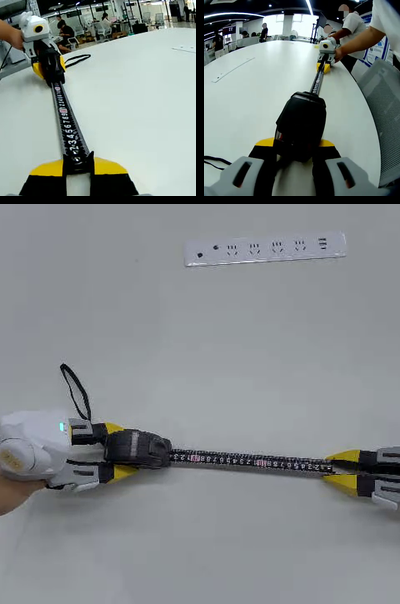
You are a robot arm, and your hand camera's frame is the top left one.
Tell me the distance from the viewpoint to the blade located at (66, 122). roughly 0.17 m
I want to know how far the spot at (160, 11) is from the camera. roughly 5.20 m
Estimate how far from the lens the spot at (5, 86) is. roughly 0.45 m
Going by depth from the camera, is the spot at (4, 101) the nearer one relative to the spot at (107, 5)? yep
Identify the one closer to the camera: the spot at (12, 71) or the spot at (87, 24). the spot at (12, 71)
Give the depth of the spot at (86, 38) relative to the camera. roughly 5.42 m
